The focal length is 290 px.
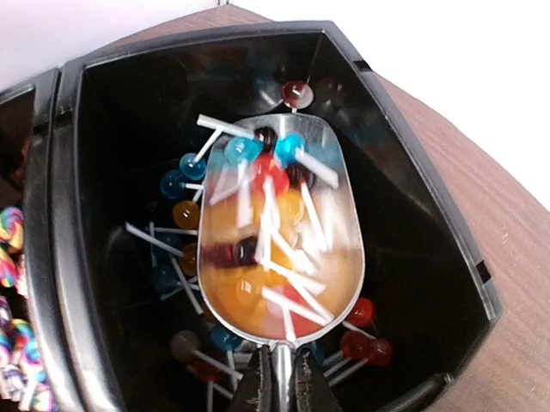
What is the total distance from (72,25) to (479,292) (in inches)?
23.05

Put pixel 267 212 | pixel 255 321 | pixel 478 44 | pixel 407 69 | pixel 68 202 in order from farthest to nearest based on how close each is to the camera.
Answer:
pixel 407 69
pixel 478 44
pixel 267 212
pixel 255 321
pixel 68 202

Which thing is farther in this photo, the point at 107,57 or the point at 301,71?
the point at 301,71

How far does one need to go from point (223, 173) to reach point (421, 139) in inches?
12.59

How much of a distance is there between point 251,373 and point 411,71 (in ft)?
1.590

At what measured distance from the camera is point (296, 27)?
0.392 ft

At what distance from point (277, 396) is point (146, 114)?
0.126m

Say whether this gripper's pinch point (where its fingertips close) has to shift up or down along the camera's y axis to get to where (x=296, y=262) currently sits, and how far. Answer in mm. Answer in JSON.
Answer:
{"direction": "up", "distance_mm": 33}

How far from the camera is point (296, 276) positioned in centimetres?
10.5

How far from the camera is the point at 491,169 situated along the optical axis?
353 millimetres

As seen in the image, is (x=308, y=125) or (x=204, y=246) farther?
(x=308, y=125)

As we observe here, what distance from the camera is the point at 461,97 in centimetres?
37.6

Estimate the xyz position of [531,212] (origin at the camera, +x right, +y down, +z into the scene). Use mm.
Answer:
(377, 12, 323)

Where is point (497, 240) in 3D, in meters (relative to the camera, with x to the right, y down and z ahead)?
(0.260, 0.044, 0.280)

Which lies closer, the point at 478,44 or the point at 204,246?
the point at 204,246

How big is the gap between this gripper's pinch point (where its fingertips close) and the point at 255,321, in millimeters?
18

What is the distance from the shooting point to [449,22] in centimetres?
32.2

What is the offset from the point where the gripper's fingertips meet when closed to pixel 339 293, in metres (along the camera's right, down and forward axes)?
(0.020, -0.023, 0.006)

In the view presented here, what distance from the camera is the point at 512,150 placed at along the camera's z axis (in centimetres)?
35.6

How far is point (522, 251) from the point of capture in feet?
0.911

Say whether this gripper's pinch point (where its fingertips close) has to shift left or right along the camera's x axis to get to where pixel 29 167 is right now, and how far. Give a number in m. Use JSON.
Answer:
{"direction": "left", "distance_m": 0.085}

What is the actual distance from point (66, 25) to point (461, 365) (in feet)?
1.978

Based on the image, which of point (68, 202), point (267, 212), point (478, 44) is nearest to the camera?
point (68, 202)

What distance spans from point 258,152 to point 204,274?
60mm

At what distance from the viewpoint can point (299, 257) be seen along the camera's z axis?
0.109m

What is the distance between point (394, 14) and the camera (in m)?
0.371

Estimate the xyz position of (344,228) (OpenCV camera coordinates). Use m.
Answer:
(0.025, 0.010, 0.112)
